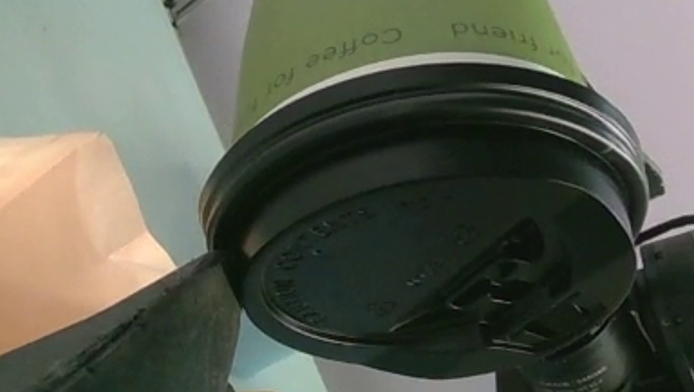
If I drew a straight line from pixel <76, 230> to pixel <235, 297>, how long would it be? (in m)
Somewhere around 0.268 meters.
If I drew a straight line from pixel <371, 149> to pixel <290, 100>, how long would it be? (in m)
Somewhere around 0.020 meters.
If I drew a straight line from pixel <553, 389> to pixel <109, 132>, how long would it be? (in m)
Somewhere around 0.607 meters.
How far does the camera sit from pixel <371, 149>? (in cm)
Roughly 12.6 centimeters from the viewpoint.
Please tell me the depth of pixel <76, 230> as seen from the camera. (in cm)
Approximately 39.7 centimeters.
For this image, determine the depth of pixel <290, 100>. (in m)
Its depth is about 0.138 meters.
